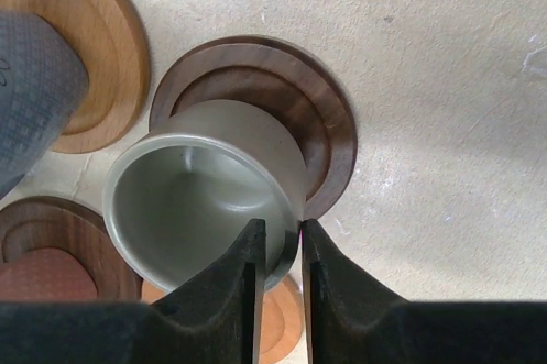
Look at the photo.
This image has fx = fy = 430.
> How far is the grey-green cup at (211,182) from the fingertips along the camera's axes (x right, y down, z forward)? Express x, y, z in centimetres as the signed offset from the fingertips to it.
(-3.0, -1.6, 3.1)
